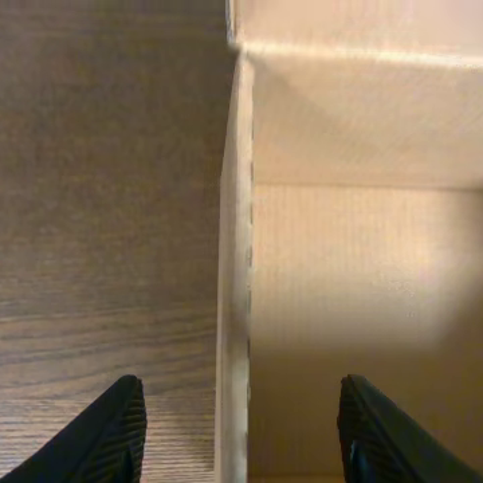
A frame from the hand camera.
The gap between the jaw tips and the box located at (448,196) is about 16 centimetres.
